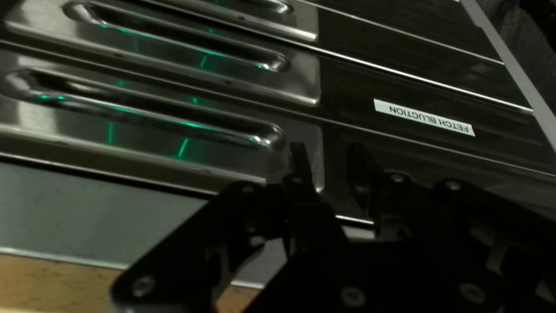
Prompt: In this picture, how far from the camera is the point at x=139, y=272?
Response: 3.2 in.

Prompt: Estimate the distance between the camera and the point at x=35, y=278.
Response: 5.5 in.

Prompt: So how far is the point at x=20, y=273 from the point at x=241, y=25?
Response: 8.6 in.

